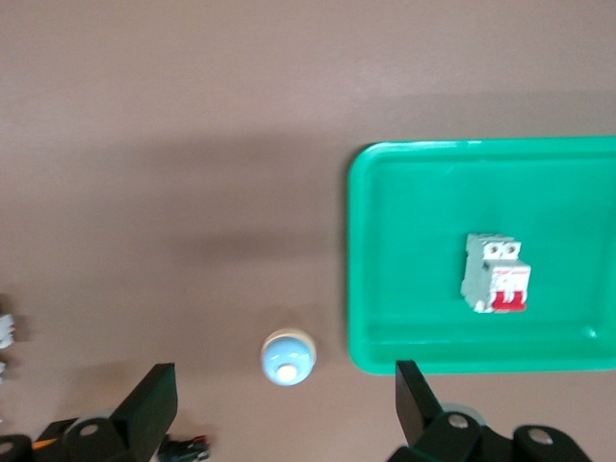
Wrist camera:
(1) I need to line up with the green plastic tray located at x=404, y=289. How far sideways? (in centimetres) No need to be exact.
Solution: 12 cm right.
(2) What is the remaining forward travel for the fingers to reach the green plastic tray located at x=404, y=289? (in centimetres) No need to be exact.
Solution: 26 cm.
